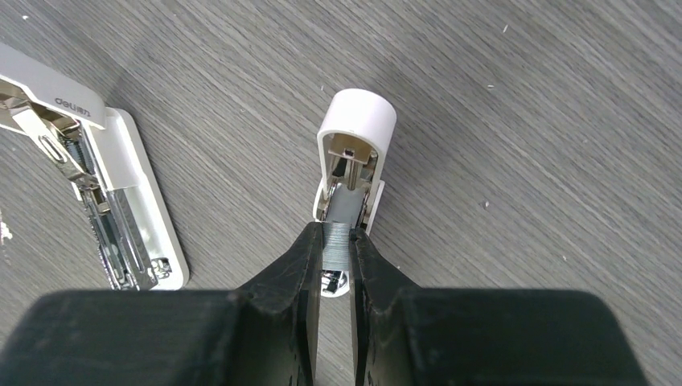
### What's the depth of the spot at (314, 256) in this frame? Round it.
4 inches

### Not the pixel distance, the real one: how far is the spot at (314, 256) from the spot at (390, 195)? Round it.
3 inches

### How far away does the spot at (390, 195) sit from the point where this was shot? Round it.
7 inches

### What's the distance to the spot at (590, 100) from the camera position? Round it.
6 inches

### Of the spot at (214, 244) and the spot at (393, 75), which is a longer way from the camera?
The spot at (214, 244)

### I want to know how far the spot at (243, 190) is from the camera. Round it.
7 inches

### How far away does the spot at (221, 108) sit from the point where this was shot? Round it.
7 inches

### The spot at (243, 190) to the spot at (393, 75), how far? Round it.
4 inches

